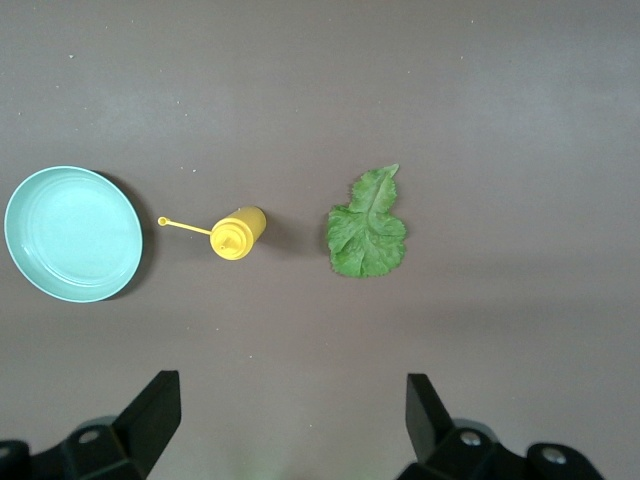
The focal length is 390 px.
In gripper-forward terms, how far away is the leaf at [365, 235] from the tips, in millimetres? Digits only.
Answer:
394
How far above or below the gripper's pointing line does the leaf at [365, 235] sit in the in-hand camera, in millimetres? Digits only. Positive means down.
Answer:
-23
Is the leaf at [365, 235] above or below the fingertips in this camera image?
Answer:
above
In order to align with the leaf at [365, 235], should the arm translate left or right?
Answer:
right
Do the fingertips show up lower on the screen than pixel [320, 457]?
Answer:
no
